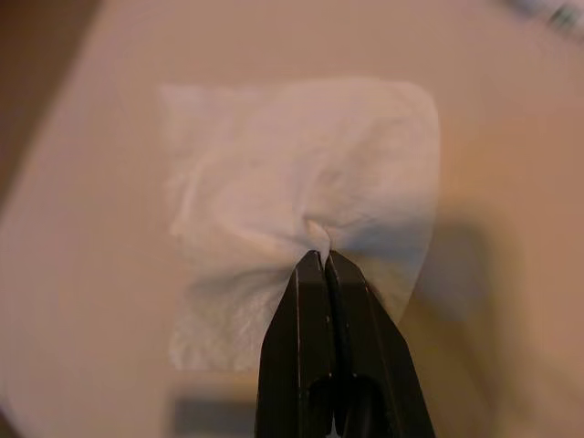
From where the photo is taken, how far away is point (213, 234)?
10.7 centimetres

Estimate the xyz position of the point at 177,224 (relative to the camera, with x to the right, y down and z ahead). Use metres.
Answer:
(-0.033, 0.002, 0.109)

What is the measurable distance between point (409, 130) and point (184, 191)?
6.7cm

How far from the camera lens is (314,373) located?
0.065m

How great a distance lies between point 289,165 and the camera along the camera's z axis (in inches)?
4.18

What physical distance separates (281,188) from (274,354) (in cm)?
5.1

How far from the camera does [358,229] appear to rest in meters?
0.102

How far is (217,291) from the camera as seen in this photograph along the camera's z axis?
106mm

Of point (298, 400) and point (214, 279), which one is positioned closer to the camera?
point (298, 400)

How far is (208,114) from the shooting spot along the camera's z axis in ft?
0.383

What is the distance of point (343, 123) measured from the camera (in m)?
0.104

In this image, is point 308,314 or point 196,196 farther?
point 196,196

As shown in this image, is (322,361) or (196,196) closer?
(322,361)

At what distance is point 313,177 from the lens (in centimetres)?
10.4

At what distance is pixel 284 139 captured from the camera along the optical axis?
0.353 ft

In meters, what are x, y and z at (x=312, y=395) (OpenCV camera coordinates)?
(0.004, 0.030, 0.063)

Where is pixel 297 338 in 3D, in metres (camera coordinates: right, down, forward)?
(0.001, 0.023, 0.070)

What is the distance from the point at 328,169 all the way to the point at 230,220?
0.031 m
